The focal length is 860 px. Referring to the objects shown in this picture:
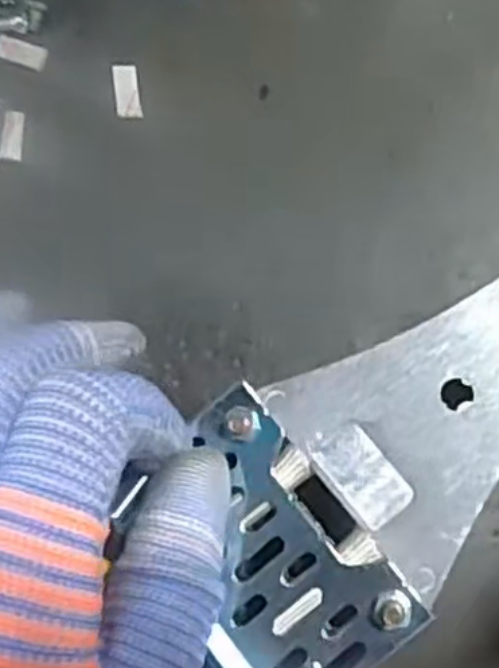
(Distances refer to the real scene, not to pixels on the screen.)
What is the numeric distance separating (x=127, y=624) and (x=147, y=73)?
0.537ft

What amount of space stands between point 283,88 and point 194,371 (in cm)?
9.0

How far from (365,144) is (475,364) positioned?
7.9 cm

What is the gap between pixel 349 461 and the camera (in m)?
0.218

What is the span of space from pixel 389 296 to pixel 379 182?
0.115 feet

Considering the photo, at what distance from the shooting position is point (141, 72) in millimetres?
268

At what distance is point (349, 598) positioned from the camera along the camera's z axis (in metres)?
0.213

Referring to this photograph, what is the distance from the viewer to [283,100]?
26.2cm

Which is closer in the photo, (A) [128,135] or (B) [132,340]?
(B) [132,340]

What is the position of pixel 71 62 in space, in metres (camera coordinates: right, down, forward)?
(-0.054, -0.083, 0.270)

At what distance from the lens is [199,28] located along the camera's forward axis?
26.8 cm

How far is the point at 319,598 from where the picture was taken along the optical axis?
0.214m

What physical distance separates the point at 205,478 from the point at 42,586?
0.155ft

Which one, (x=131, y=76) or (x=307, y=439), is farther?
(x=131, y=76)

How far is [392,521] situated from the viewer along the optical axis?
0.214 meters

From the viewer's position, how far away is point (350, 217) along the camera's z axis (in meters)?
0.253

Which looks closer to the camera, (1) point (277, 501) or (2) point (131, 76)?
(1) point (277, 501)

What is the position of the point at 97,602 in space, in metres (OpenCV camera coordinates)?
(-0.030, 0.054, 0.177)

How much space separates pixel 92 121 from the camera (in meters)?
0.266

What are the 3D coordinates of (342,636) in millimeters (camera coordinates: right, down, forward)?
(23, 74, 211)

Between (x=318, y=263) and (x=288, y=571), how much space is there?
0.292 ft
